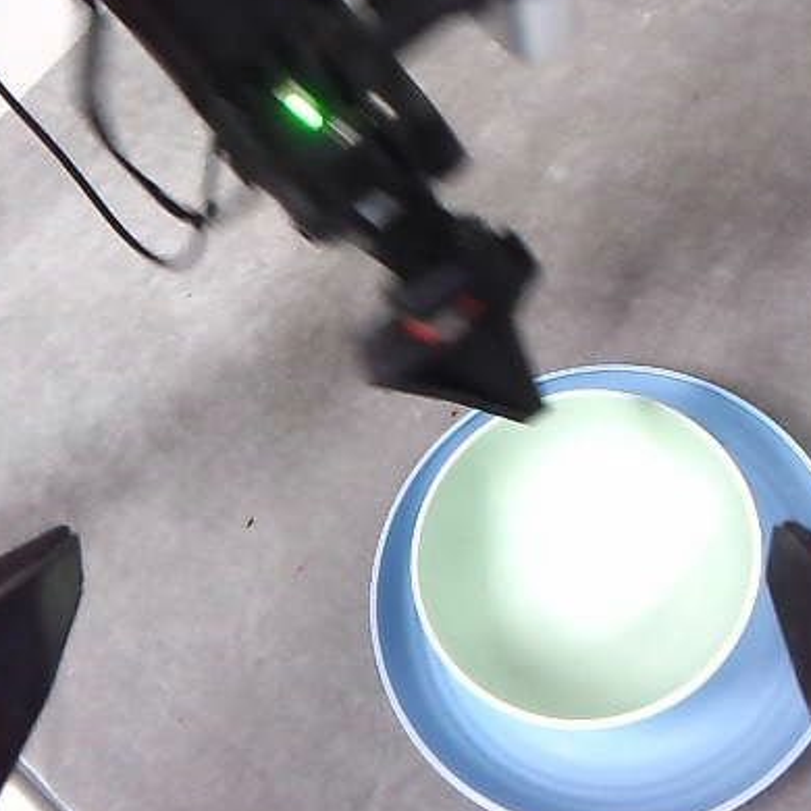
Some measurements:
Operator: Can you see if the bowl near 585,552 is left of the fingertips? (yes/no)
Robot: No.
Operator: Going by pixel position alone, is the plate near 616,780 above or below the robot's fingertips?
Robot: Below.
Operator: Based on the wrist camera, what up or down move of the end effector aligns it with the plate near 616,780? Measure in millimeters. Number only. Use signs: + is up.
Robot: -218
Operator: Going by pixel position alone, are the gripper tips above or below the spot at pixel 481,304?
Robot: Below.
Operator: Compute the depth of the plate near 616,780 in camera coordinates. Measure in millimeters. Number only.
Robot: 359
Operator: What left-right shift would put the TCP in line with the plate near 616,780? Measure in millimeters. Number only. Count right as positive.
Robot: +73
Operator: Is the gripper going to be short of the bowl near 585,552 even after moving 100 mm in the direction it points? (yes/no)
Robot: Yes.
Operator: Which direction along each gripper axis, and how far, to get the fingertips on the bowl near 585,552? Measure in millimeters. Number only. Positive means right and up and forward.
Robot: (+70, -168, +244)
